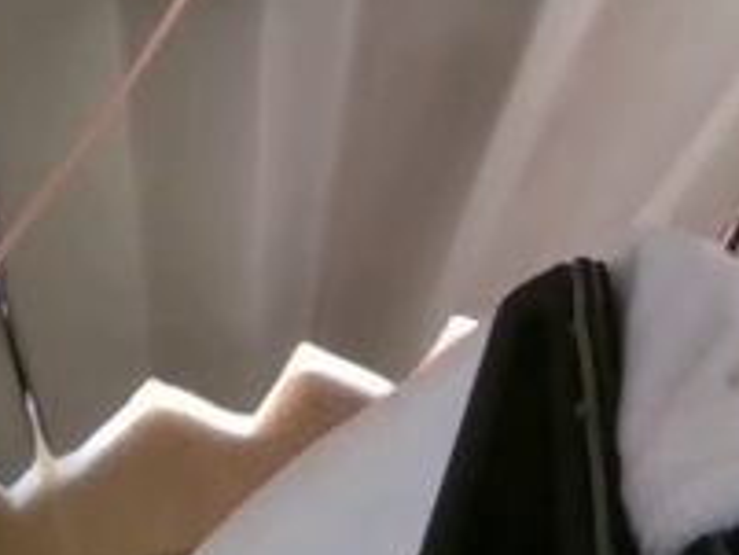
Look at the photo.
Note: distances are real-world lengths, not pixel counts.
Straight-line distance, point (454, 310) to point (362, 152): 0.8 feet.
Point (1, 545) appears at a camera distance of 4.4 feet.
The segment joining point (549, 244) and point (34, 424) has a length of 1.8 feet.
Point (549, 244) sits 4.2 feet from the camera.
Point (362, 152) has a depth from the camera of 3.5 feet.
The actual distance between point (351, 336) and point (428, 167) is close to 1.2 feet.
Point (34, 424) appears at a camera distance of 4.2 feet.
